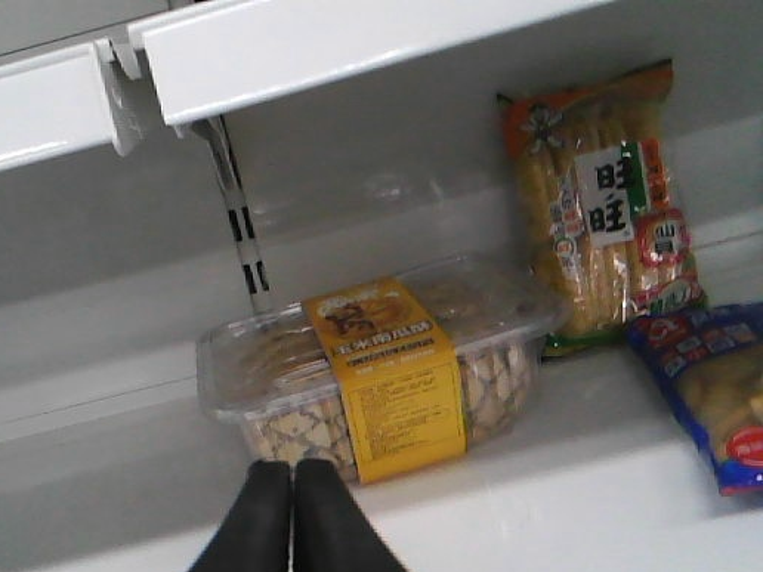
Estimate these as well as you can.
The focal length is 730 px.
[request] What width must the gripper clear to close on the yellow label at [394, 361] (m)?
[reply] 0.071 metres.
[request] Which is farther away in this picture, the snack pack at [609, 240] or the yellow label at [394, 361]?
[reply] The snack pack.
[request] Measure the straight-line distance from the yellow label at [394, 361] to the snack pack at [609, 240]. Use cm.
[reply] 23.0 centimetres.
